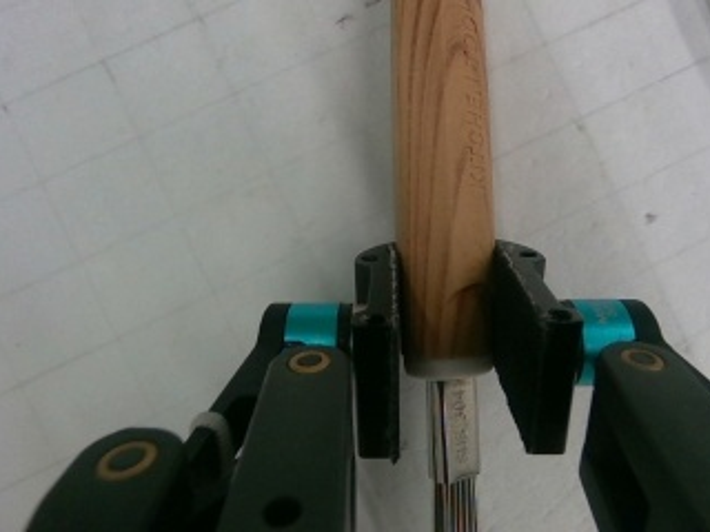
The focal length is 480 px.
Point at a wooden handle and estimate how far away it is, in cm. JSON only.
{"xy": [442, 103], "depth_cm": 8.7}
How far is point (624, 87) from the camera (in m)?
0.11
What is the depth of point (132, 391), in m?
0.11
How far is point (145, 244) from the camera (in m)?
0.11
